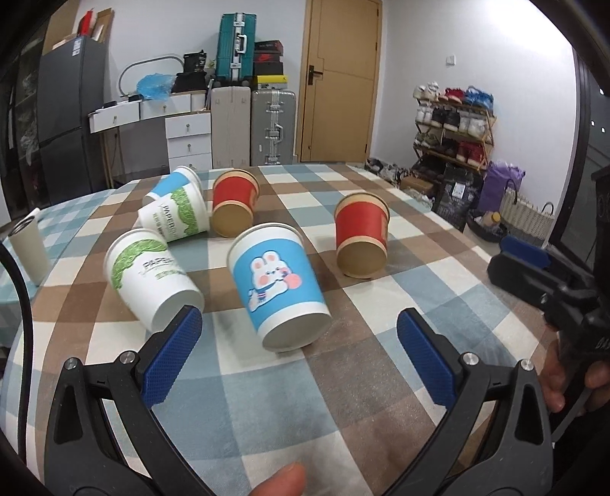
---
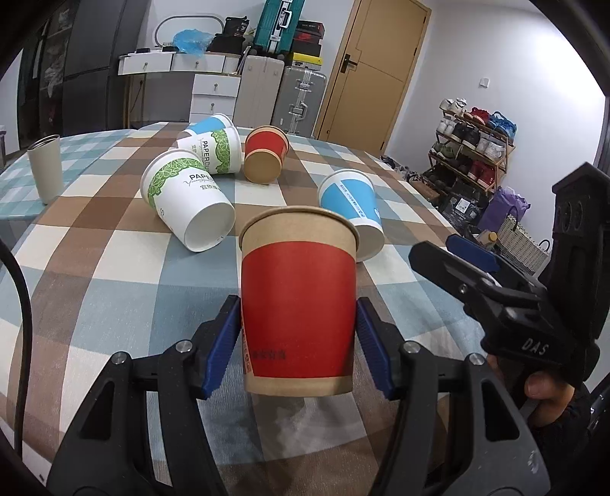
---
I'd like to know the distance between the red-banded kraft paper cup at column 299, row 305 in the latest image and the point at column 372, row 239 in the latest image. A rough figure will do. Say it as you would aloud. Fourteen centimetres.
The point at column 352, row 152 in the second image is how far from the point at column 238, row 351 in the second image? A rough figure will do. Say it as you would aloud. Sixty-three centimetres.
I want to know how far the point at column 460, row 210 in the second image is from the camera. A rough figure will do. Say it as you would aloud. One hundred thirty-four centimetres.
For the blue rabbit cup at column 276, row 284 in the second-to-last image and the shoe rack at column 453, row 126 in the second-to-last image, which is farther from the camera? The shoe rack.
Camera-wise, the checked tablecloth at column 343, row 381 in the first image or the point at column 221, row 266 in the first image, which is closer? The checked tablecloth at column 343, row 381 in the first image.
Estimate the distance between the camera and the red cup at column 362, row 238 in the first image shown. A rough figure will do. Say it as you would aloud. Twenty-two centimetres.
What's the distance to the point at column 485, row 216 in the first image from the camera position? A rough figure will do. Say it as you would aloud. Seventy-nine centimetres.
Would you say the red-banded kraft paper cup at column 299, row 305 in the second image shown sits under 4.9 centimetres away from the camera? No.
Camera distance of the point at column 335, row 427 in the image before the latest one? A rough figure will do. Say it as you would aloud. Twelve centimetres.
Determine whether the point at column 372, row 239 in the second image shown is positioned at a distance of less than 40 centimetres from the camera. Yes.
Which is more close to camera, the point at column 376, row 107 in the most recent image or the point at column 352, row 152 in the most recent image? The point at column 352, row 152 in the most recent image.
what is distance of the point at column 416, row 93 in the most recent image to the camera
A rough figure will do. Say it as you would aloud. Two hundred thirteen centimetres.
